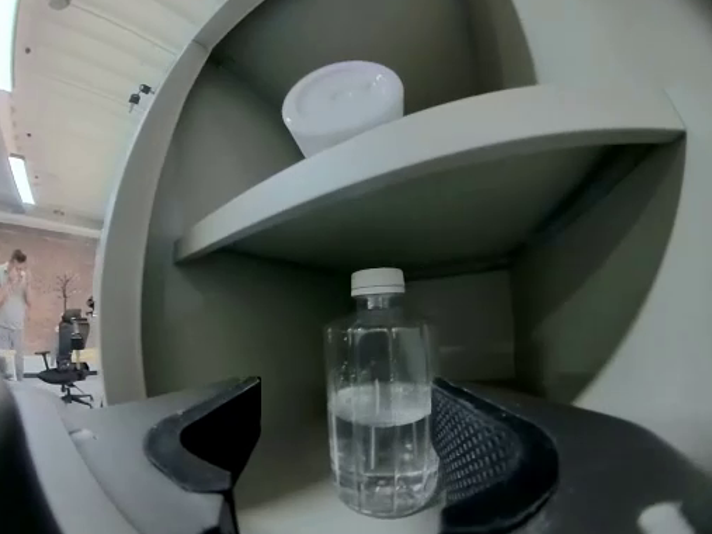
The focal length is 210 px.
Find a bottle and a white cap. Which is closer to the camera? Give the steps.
Bottle: at (378, 352), depth ≈ 12.5 cm
White cap: at (370, 281), depth ≈ 14.6 cm
Depths: 12.5 < 14.6
Answer: bottle
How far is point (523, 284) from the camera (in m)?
0.243
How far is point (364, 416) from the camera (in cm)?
12.1
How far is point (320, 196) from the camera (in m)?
0.078
